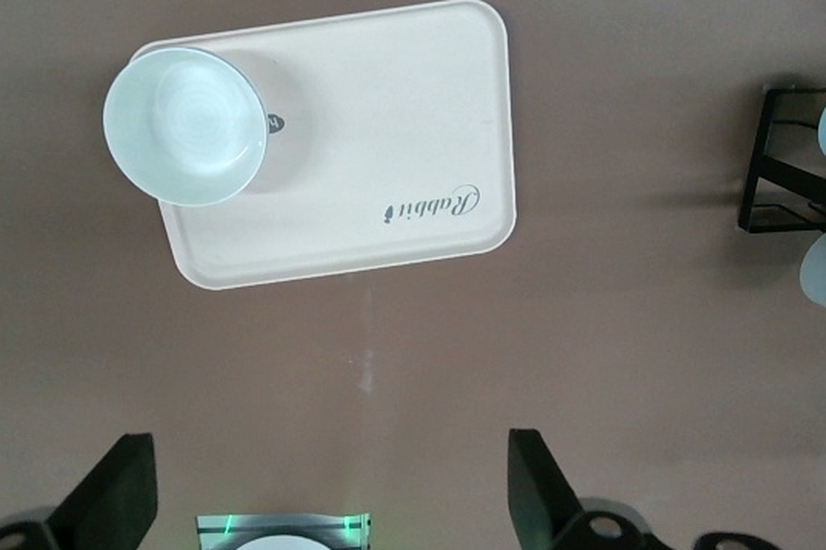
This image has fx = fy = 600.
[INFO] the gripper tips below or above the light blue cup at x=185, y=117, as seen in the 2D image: below
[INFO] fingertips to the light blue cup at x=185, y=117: 0.370 metres
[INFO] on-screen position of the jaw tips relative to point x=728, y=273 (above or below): below
